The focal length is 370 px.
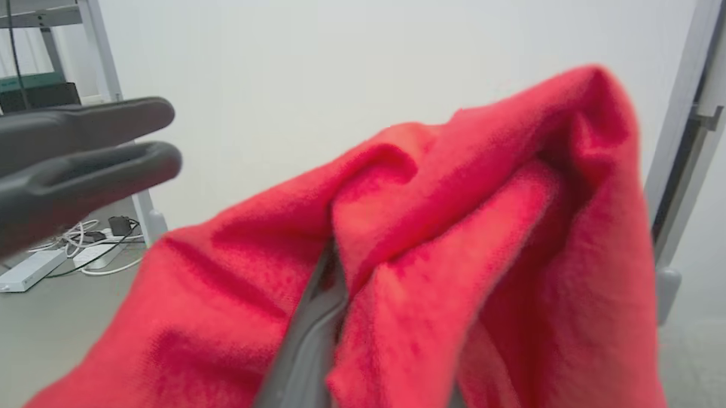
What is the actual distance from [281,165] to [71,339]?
64.7cm

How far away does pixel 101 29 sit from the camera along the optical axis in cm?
71.8

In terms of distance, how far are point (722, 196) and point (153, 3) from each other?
0.993 meters

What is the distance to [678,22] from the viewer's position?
0.474 m

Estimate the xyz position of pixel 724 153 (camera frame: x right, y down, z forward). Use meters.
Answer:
(0.521, -0.074, 0.512)

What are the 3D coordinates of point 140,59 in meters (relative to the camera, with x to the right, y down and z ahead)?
(-0.434, -0.281, 0.722)

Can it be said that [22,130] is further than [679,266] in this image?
No

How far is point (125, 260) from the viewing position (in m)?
1.130

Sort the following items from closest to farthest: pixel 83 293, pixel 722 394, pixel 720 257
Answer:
pixel 722 394, pixel 720 257, pixel 83 293

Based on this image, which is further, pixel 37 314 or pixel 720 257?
pixel 37 314

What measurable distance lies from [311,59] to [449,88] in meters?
0.234

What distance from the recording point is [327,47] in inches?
24.19

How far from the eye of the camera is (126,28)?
0.703m

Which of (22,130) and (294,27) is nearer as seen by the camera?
(22,130)

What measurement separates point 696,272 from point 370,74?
634mm

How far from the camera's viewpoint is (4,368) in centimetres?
72.8

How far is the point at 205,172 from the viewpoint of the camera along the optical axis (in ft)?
2.572

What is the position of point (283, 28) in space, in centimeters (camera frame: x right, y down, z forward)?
(-13.2, -29.0, 62.3)

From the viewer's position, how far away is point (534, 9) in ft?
1.693

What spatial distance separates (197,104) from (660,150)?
0.794m

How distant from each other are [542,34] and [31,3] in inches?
47.57

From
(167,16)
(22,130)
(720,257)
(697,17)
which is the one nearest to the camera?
(22,130)

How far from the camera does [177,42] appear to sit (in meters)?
0.686
